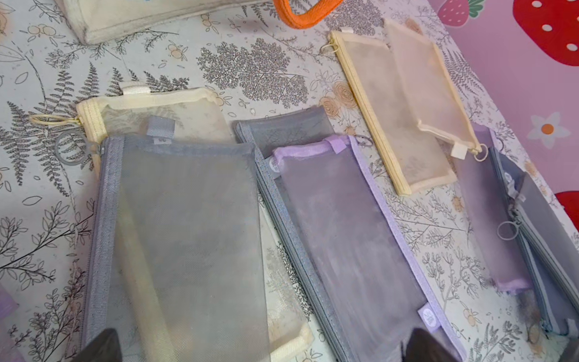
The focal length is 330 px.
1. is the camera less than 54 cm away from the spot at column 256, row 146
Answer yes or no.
yes
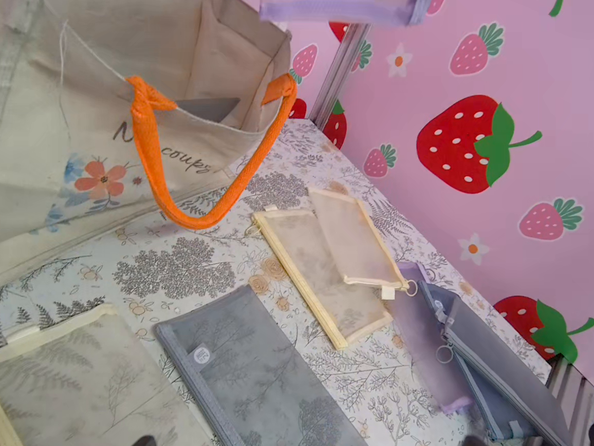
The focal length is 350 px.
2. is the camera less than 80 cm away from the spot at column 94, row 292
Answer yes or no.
yes
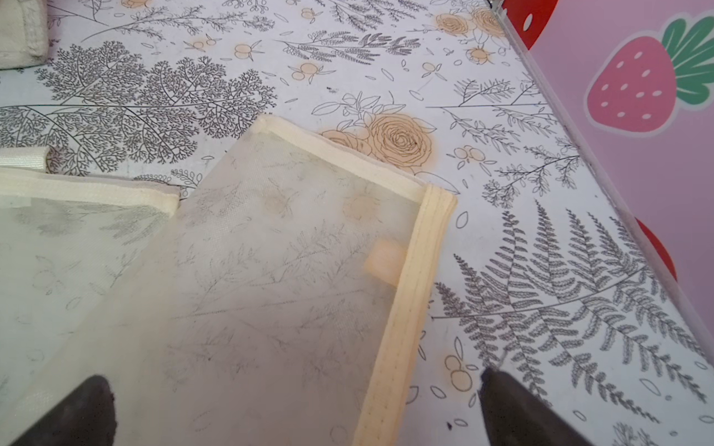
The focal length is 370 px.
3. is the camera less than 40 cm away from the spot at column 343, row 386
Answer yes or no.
yes
